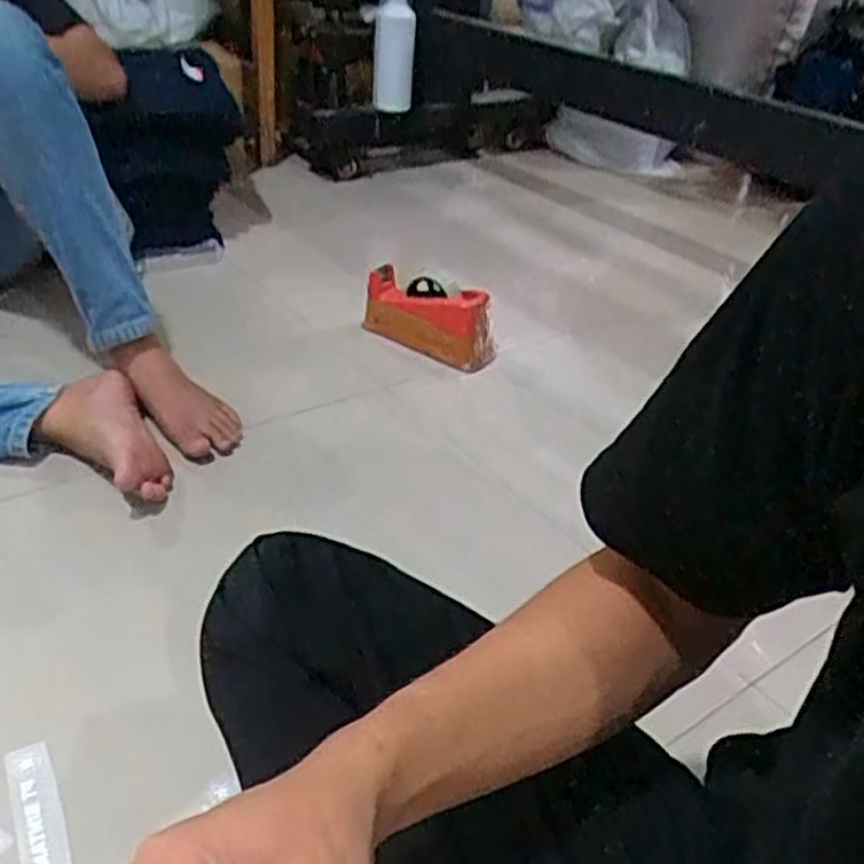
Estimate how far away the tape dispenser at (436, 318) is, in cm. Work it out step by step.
Opposite edges: (366, 301), (493, 336)
Actual span ~ 19.2 cm
Span in the image = sqrt((493 - 366)**2 + (336 - 301)**2) = 132 px
Focal length ~ 840 px
Distance = focal length * actual span / span in the image = 840 * 19.2 / 132 = 122.2 cm
